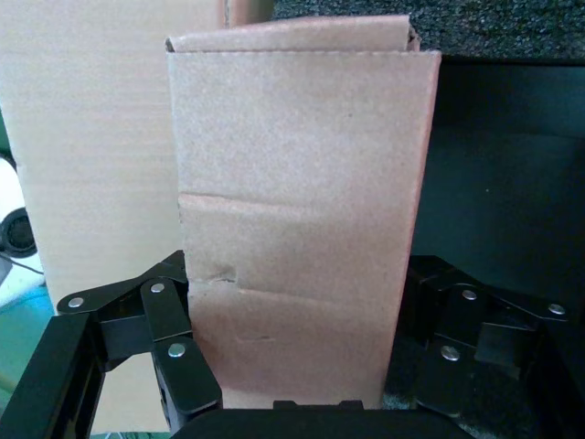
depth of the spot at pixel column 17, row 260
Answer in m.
About 1.382 m.
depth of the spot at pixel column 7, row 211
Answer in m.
About 1.320 m.
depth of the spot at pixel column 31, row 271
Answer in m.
About 1.450 m.
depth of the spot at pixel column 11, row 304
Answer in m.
About 1.431 m.
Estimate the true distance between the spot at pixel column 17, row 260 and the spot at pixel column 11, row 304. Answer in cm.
Close to 18.9 cm.
